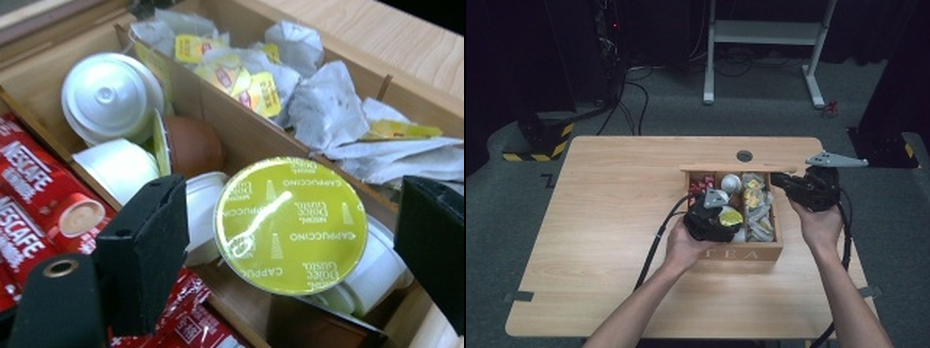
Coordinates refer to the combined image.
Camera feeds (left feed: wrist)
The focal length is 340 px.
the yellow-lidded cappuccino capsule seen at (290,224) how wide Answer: Maybe 2.1 in.
